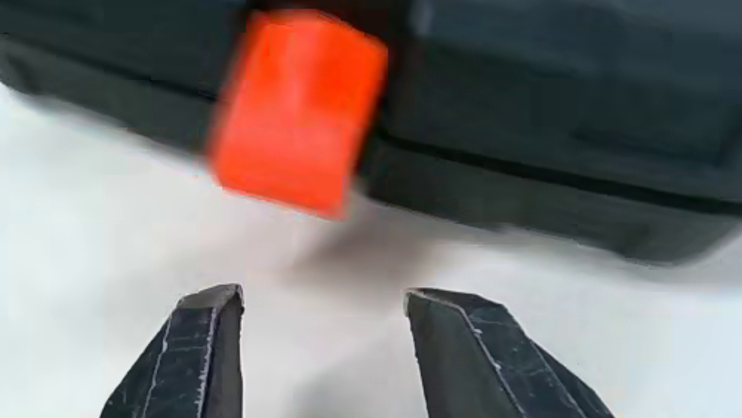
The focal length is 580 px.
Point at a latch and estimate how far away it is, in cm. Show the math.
Position in the image: (298, 107)
Edge pixels: (266, 200), (326, 17)
Size in pixels = sqrt((326 - 266)^2 + (200 - 17)^2) = 193 px
Actual size: about 4.0 cm
Distance = focal length * actual size / size in pixels = 580 * 4.0 / 193 = 12.0 cm
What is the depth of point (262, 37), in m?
0.123
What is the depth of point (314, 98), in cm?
11.7
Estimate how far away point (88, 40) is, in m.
0.149
